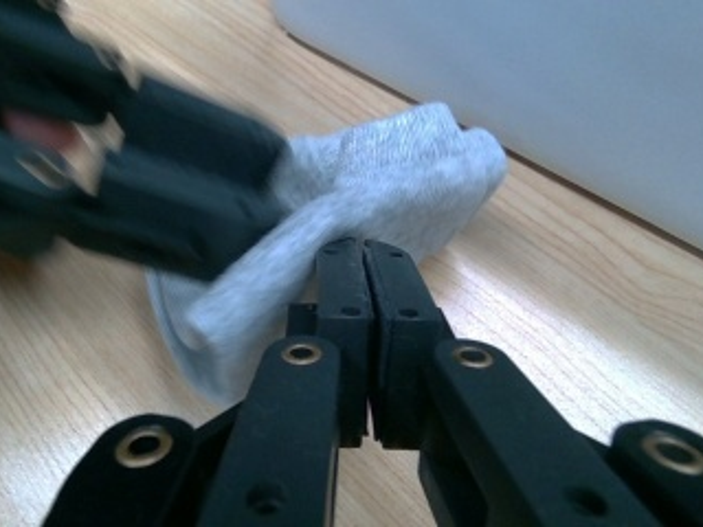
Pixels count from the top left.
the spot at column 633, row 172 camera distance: 14 cm
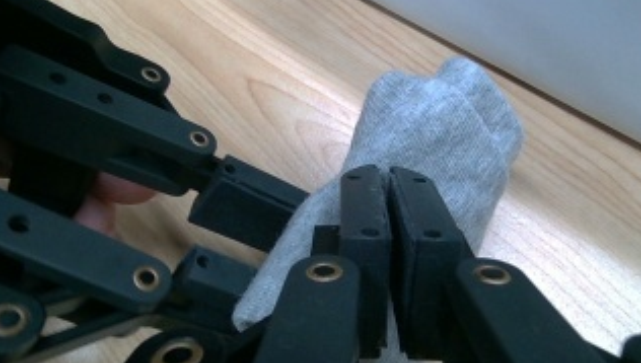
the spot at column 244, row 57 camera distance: 19 cm
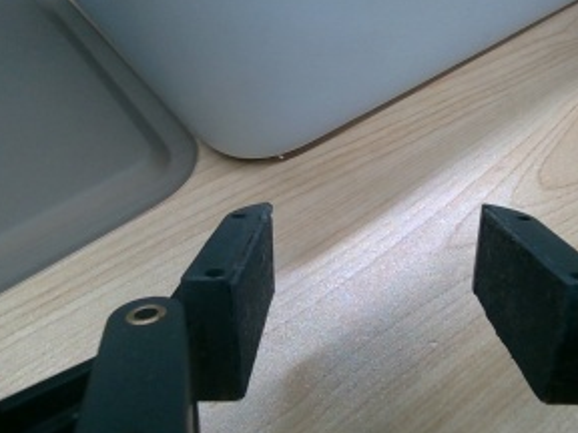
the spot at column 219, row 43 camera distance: 13 cm
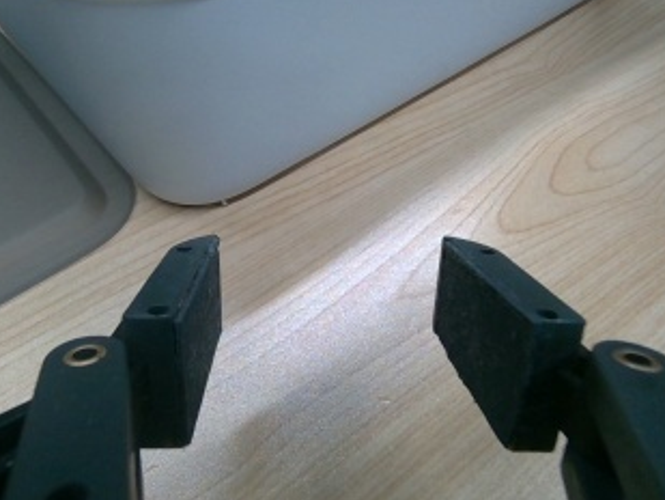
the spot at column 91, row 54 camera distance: 12 cm
